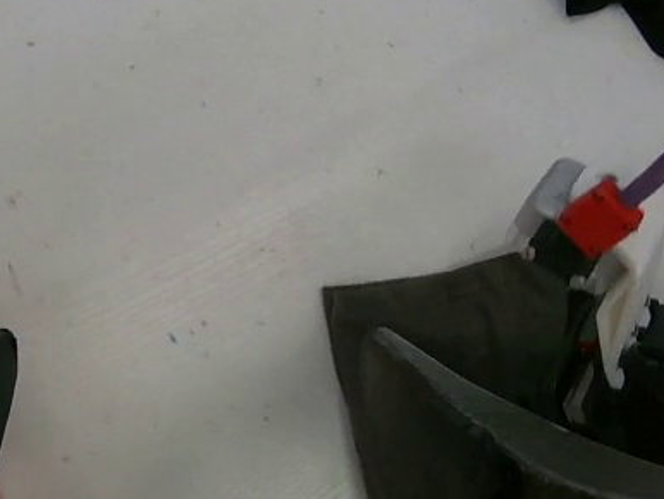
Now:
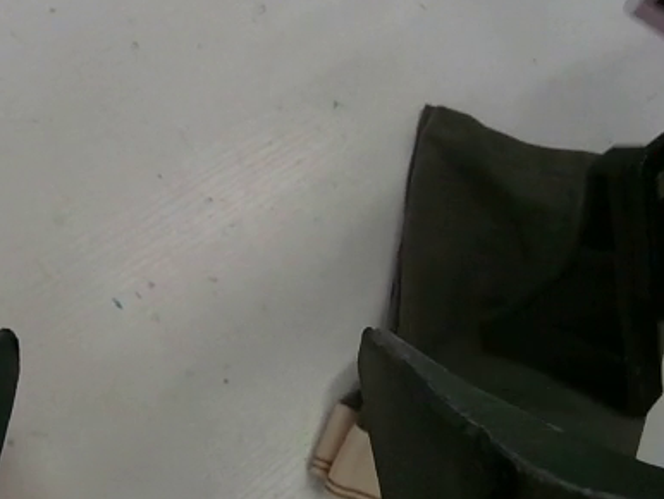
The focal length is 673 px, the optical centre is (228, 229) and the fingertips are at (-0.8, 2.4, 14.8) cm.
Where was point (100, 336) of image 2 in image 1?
[155, 367]
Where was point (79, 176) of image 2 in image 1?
[146, 218]
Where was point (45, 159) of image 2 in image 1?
[116, 200]
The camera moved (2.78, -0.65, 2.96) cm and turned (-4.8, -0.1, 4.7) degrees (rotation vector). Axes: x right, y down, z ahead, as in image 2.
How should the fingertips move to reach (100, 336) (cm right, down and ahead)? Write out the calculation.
Same point in image 1: (155, 367)
Lens distortion: small
With the camera's turn undone = (155, 367) rotated by (4.8, 0.1, -4.7) degrees = (166, 315)
Parallax in x = 166 - 100 = 66 px
Pixels from centre = 166 - 228 = -62 px
Depth = (focal length * move right - pixels from centre * move ahead) / parallax = (673 * 2.78 - (-62) * 2.96) / 66 = (1870.94 - (-183.52)) / 66 = 2054.46 / 66 = 31.1 cm
Right of the camera = (x - centre x) * depth / focal length = (100 - 228) * 31.1 / 673 = -5.9 cm
Down from the camera = (y - centre y) * depth / focal length = (336 - 229) * 31.1 / 673 = 4.9 cm
From the fingertips = (right, down, depth) - fingertips = (-5.9, 4.9, 31.1) - (-0.8, 2.4, 14.8) = (-5.1, 2.5, 16.3) cm
Between the fingers? no
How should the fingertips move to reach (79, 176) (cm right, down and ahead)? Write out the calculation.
Same point in image 1: (146, 218)
Lens distortion: small
With the camera's turn undone = (146, 218) rotated by (4.8, 0.1, -4.7) degrees = (144, 168)
Parallax in x = 144 - 79 = 65 px
Pixels from centre = 144 - 228 = -84 px
Depth = (focal length * move right - pixels from centre * move ahead) / parallax = (673 * 2.78 - (-84) * 2.96) / 65 = (1870.94 - (-248.64)) / 65 = 2119.58 / 65 = 32.6 cm
Right of the camera = (x - centre x) * depth / focal length = (79 - 228) * 32.6 / 673 = -7.2 cm
Down from the camera = (y - centre y) * depth / focal length = (176 - 229) * 32.6 / 673 = -2.6 cm
From the fingertips = (right, down, depth) - fingertips = (-7.2, -2.6, 32.6) - (-0.8, 2.4, 14.8) = (-6.4, -5.0, 17.8) cm
Between the fingers? no
